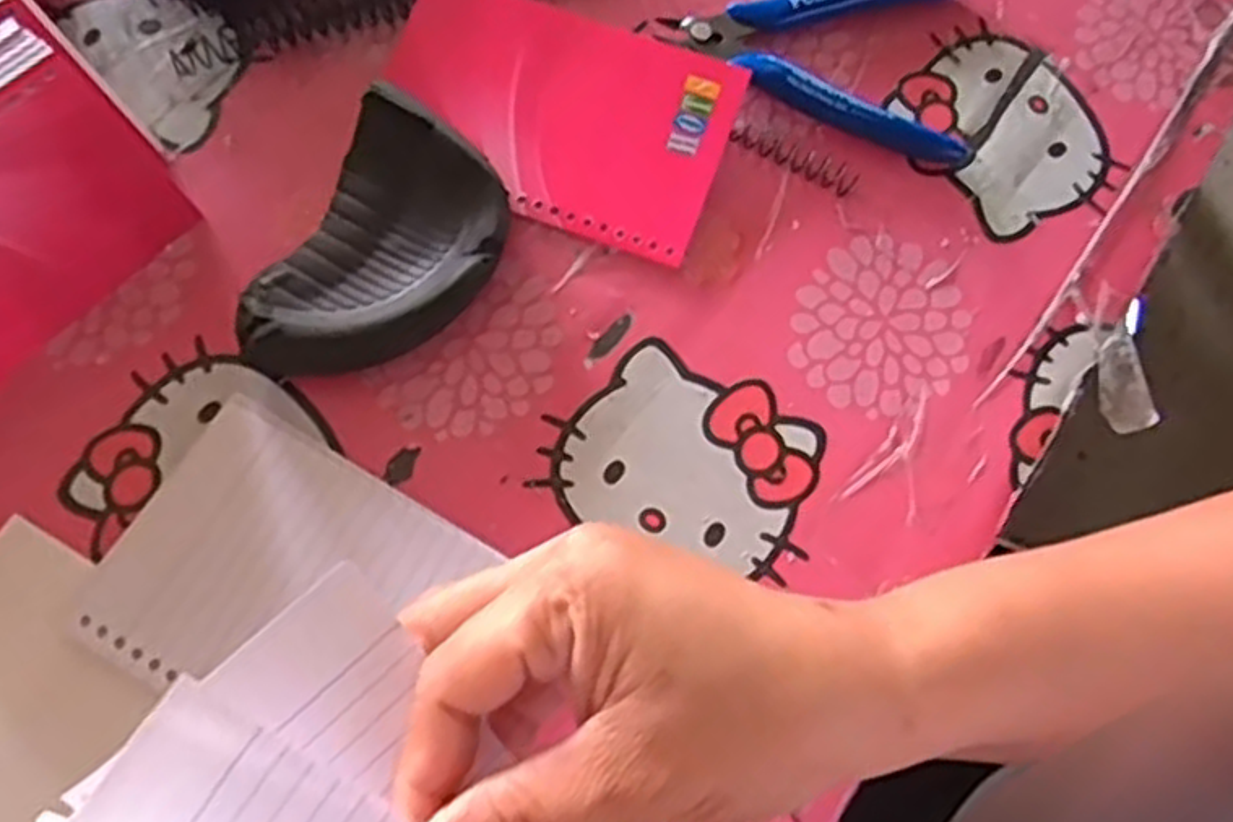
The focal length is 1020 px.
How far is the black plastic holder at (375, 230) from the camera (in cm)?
34.6
